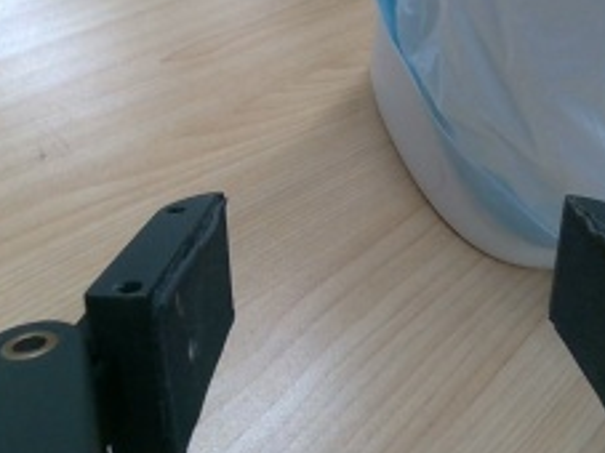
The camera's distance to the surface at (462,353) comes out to 226 mm.
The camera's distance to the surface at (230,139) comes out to 292 mm.
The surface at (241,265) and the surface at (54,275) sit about 73 mm from each other.
